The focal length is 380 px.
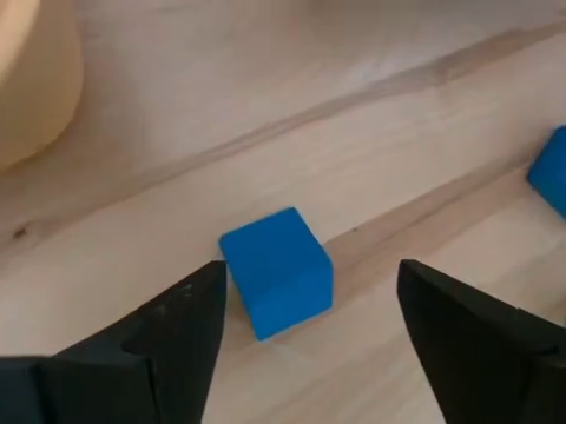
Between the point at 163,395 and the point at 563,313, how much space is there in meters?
0.181

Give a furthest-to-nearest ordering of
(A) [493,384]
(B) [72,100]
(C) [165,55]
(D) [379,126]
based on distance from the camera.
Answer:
1. (D) [379,126]
2. (C) [165,55]
3. (B) [72,100]
4. (A) [493,384]

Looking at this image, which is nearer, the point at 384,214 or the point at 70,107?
the point at 70,107

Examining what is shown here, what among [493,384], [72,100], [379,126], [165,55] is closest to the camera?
[493,384]

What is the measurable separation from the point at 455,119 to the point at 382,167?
0.125 ft

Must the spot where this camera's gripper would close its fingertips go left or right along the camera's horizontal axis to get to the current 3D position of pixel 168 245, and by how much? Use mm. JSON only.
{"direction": "left", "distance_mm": 46}

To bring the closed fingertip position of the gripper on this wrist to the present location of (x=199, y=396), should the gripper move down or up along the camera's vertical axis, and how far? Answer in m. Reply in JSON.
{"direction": "down", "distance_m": 0.021}

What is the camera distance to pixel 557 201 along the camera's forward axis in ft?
0.523

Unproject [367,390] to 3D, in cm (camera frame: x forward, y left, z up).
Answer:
(14.8, -3.3, -6.9)

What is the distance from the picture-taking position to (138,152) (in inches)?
4.87

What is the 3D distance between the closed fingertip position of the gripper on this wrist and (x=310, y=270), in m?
0.007

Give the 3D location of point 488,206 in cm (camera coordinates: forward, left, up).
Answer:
(16.0, -8.5, 0.2)

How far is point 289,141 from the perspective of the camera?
0.137 m

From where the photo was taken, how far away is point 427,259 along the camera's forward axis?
0.501ft

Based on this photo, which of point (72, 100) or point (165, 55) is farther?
point (165, 55)

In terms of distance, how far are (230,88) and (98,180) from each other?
2.10 inches

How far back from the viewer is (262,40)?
0.438 feet

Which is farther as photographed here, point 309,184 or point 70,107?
point 309,184

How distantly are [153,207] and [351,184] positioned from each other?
7.1 centimetres

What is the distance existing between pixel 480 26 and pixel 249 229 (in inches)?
4.93

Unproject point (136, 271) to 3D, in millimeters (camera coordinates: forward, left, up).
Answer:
(124, 48, -20)

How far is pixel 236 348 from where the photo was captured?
5.27 inches

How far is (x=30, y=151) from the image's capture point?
10.0 centimetres

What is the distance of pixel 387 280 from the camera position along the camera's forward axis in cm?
14.8

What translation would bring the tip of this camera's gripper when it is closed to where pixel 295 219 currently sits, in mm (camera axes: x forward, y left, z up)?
(20, 3, 18)

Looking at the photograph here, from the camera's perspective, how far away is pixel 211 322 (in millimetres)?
90

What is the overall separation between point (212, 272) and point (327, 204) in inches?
2.35
